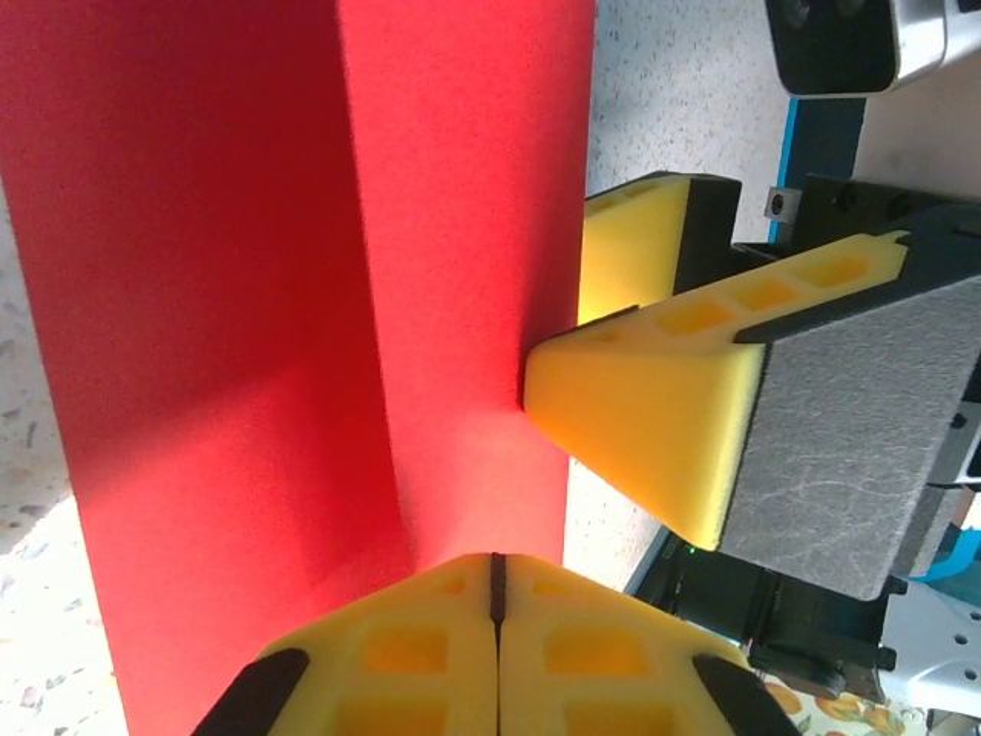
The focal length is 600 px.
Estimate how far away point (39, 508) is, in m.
0.09
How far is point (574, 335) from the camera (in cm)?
10.4
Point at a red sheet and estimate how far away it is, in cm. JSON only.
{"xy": [189, 200], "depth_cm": 7.5}
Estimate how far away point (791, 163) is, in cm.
57.2
